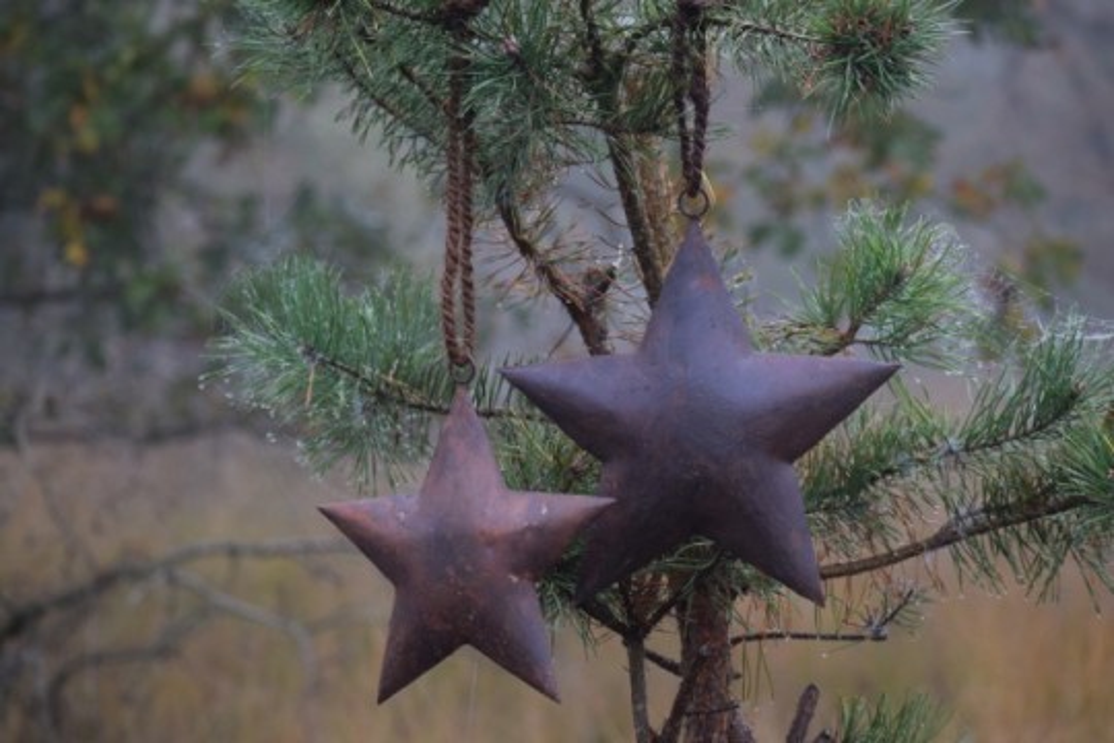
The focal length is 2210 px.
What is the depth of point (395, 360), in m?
1.519
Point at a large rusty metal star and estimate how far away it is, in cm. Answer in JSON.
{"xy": [698, 432], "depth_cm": 132.4}
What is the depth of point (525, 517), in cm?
133.3
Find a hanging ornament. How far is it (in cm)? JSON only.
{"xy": [465, 500], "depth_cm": 134.2}
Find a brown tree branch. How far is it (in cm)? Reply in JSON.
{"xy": [958, 533], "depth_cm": 146.8}
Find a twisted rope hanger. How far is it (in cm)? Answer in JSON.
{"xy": [459, 225], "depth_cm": 141.2}
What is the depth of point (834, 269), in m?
1.506
